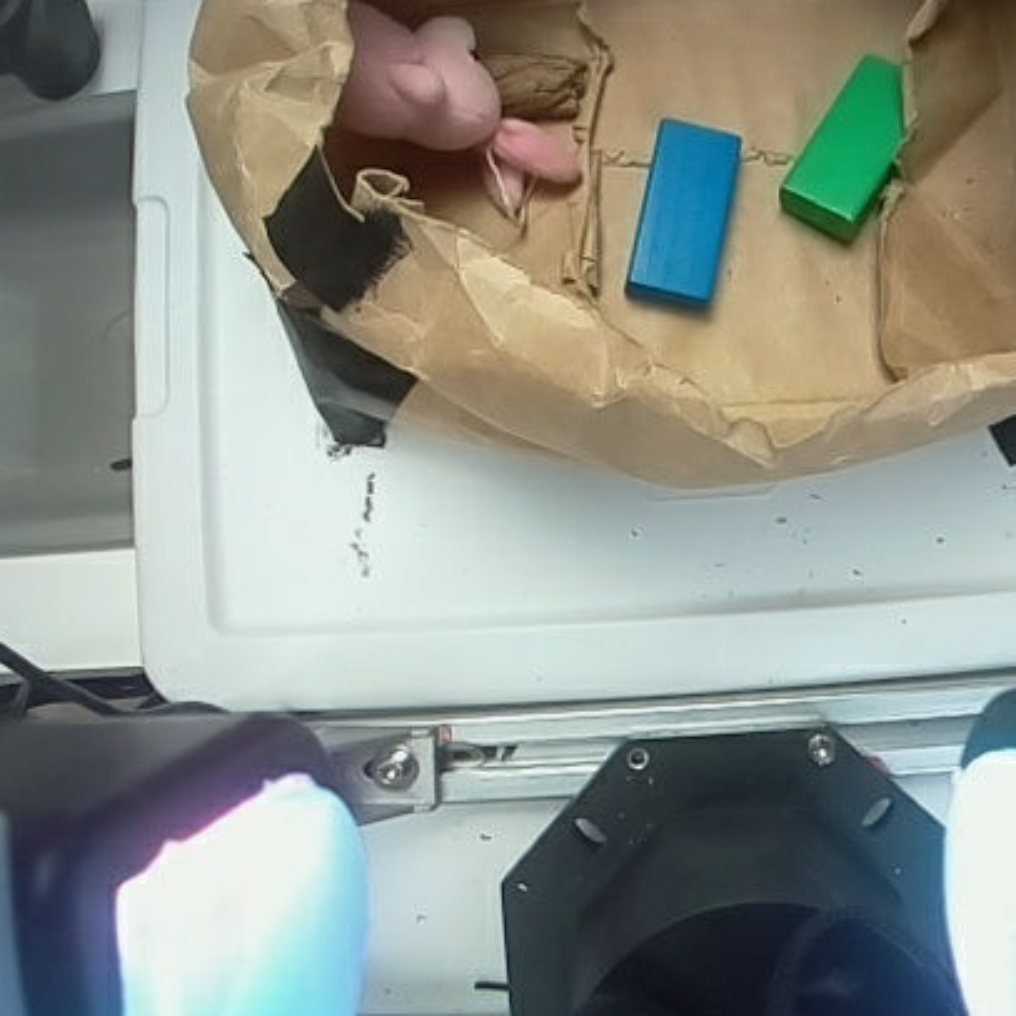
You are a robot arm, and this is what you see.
Seen from in front of a backlit sign showing this photo, does the blue block seen at [685, 213] appear to the right or left of the green block seen at [842, 170]?
left
Does nudging the green block seen at [842, 170] toward the right edge of the picture mean closing in on the blue block seen at [685, 213] sideways?
no
